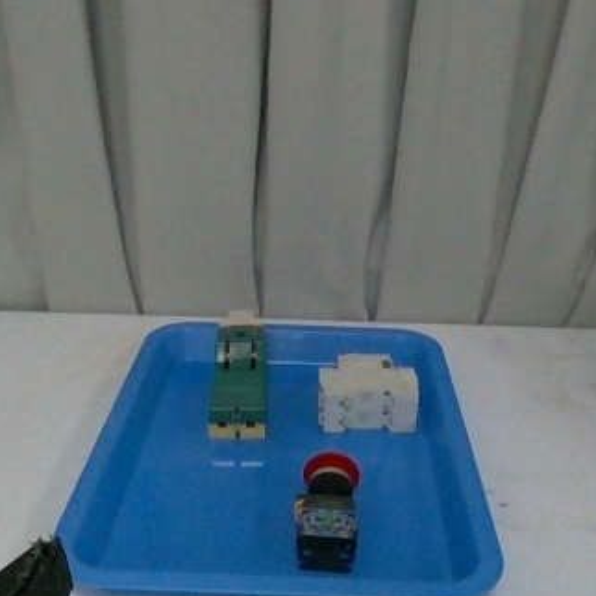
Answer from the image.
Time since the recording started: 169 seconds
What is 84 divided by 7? 12
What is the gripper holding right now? Nothing, as far as can be seen
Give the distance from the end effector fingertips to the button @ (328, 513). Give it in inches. 13.8
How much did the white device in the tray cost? Can't tell from the photo
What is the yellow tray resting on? The tray is actually blue, and it rests on a white surface.
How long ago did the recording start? 169 seconds
